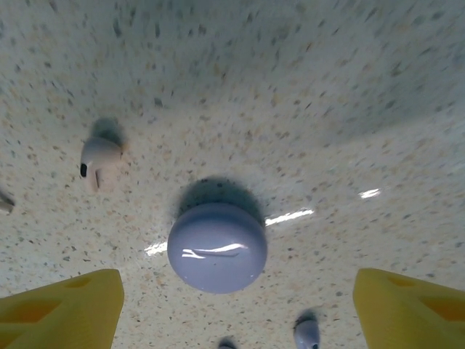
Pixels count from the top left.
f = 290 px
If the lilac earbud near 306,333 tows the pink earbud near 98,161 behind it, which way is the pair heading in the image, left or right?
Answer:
right
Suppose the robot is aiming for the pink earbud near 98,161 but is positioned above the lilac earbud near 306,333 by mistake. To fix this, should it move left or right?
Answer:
left
